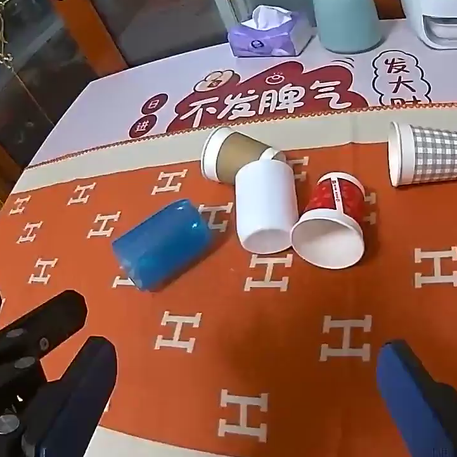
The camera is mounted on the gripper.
If the translucent blue cup and the teal canister were packed into a tray keeping their left-to-right order from the photo, which end would the teal canister go in, left or right?
A. right
B. left
Answer:
A
To get the purple tissue pack sharp after focusing on the translucent blue cup, would the focus have to move farther out?
A. yes
B. no
Answer:
A
If this photo is mirrored horizontally, which side of the purple tissue pack will the translucent blue cup be on, right or left?
A. left
B. right
Answer:
B
